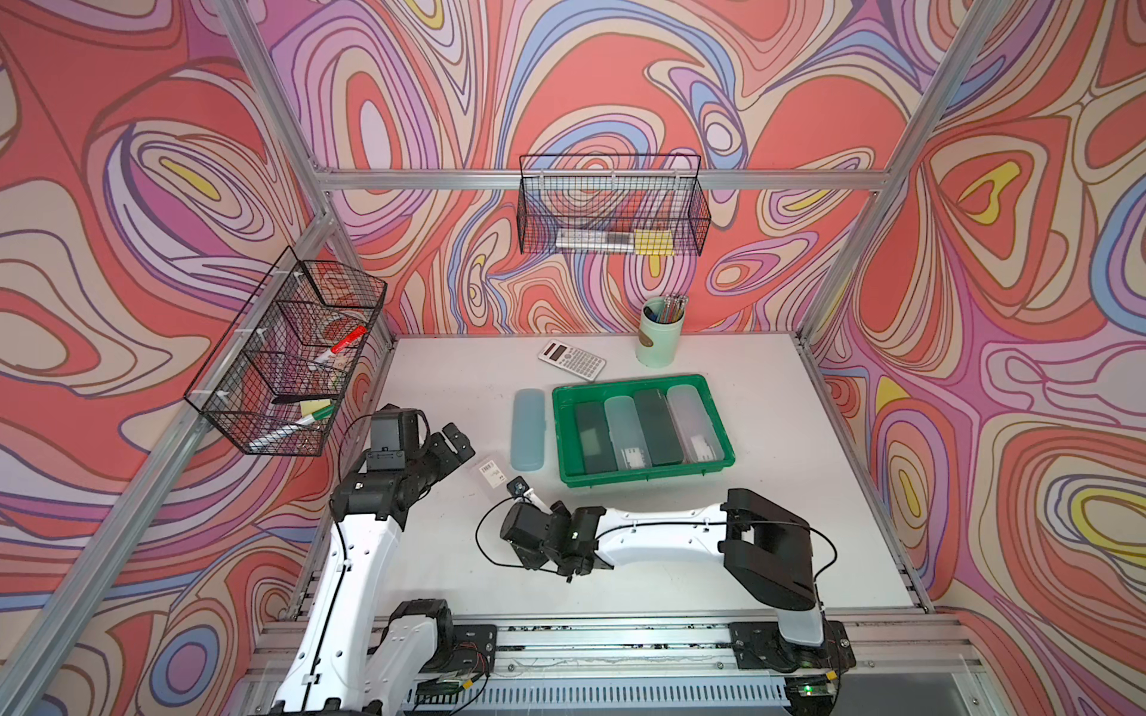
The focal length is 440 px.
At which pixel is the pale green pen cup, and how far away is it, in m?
(658, 344), 1.099 m
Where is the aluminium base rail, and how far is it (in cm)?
(639, 670), 73.7 cm
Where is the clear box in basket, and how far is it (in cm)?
(613, 240), 83.7 cm
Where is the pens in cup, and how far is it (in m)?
(673, 306), 1.062 m
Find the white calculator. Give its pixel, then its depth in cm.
(584, 364), 115.0 cm
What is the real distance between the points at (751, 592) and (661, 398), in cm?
58.4
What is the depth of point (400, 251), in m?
1.061
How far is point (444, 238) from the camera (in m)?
1.045
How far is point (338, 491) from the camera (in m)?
0.511
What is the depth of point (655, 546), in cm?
52.7
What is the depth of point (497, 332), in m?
1.256
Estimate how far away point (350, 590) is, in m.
0.438
